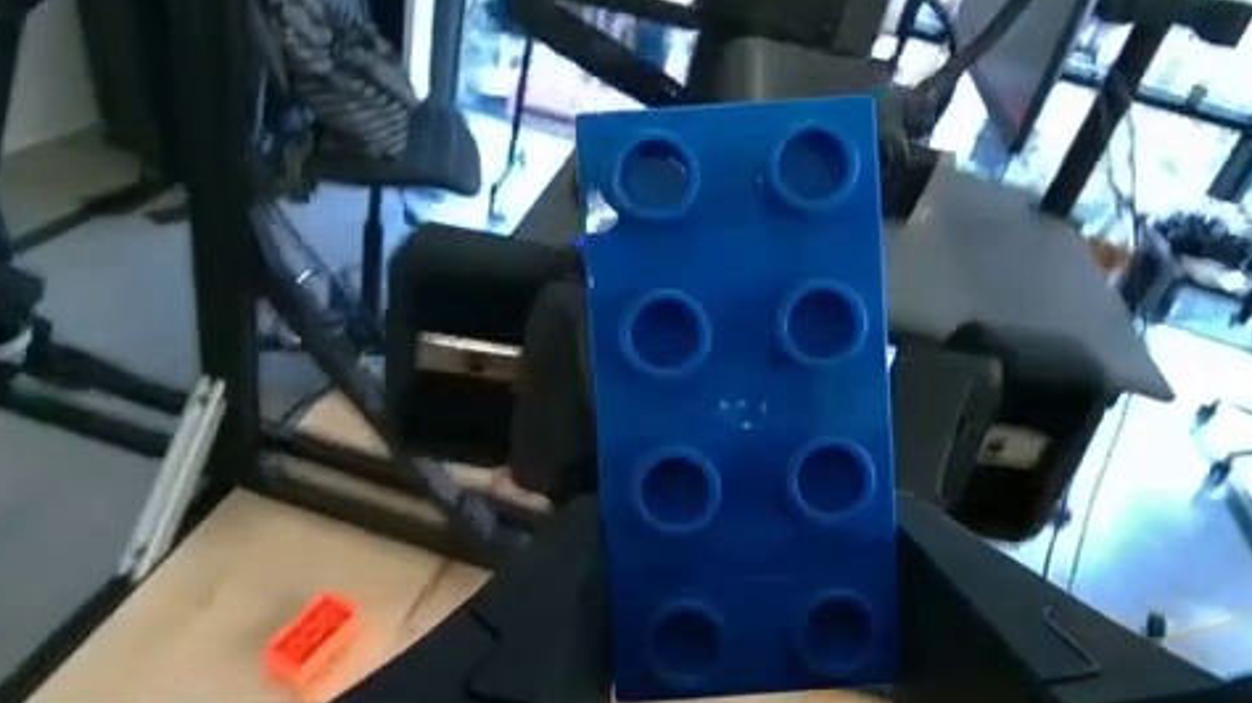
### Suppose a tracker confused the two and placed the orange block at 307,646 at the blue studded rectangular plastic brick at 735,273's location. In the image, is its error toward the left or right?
right

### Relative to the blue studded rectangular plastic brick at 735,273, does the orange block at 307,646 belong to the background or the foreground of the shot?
the background

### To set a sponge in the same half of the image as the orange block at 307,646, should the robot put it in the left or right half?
left

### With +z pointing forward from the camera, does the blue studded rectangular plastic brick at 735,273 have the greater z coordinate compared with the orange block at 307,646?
no

